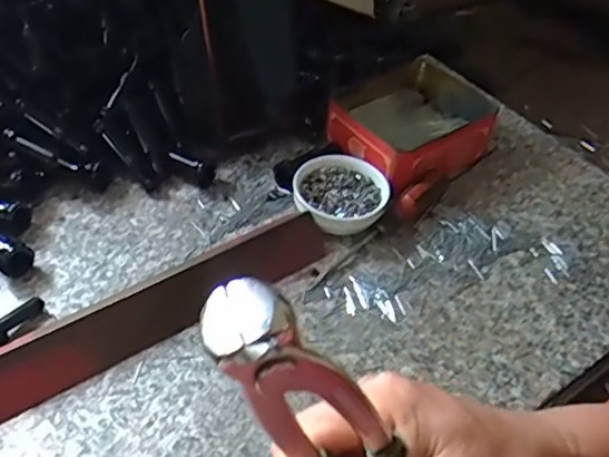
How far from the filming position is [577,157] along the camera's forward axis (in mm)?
578

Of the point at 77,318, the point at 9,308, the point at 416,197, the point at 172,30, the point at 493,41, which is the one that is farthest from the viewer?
the point at 493,41

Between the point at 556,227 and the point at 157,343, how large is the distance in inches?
12.82

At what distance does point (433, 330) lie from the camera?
16.77 inches

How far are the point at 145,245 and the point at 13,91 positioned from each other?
165 millimetres

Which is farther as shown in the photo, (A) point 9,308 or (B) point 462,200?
(B) point 462,200

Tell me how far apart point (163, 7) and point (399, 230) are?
0.290 meters

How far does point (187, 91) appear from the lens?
0.544m

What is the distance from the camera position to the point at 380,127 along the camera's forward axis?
0.591 metres

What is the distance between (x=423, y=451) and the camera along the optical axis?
0.240 meters

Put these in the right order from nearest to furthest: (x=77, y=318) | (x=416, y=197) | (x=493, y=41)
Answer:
(x=77, y=318), (x=416, y=197), (x=493, y=41)

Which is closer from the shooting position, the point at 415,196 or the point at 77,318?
the point at 77,318

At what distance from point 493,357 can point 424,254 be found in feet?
0.313

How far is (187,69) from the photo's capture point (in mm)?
546

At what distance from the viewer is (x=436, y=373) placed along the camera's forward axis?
0.402 m

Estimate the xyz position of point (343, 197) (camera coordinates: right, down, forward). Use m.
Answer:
(0.031, -0.024, 0.491)

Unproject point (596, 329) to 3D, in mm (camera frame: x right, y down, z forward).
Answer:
(204, 71, 439)

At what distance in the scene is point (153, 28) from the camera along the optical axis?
0.535 meters

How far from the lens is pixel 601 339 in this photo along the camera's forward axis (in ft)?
1.420

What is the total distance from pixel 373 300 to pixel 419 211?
0.287 feet

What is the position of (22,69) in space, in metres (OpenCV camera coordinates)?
(-0.226, -0.127, 0.499)

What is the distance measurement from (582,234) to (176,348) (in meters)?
0.333

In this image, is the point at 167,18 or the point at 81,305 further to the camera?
the point at 167,18
